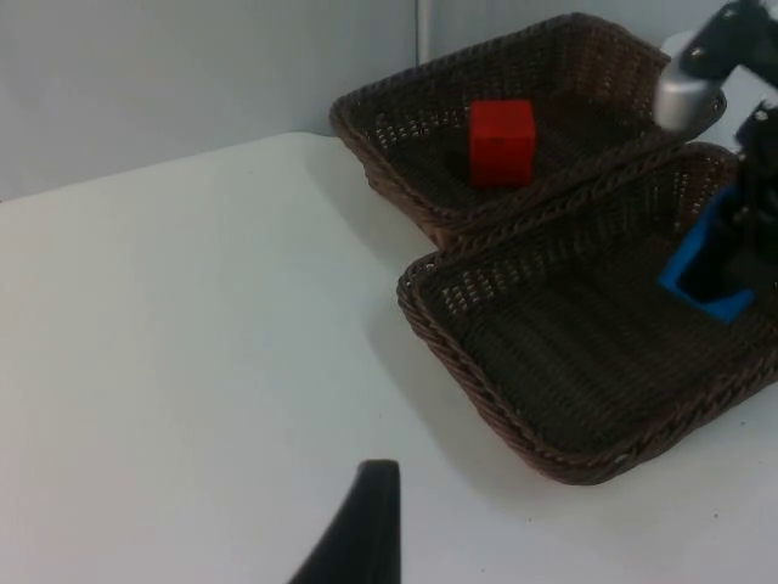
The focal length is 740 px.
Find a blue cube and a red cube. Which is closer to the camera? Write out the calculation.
Blue cube: at (726, 305), depth ≈ 44.7 cm
Red cube: at (501, 142), depth ≈ 58.9 cm
Compare the depths: 44.7 < 58.9
Closer to the camera: blue cube
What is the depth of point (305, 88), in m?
0.688
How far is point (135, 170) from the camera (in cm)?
68.4
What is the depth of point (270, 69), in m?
0.662
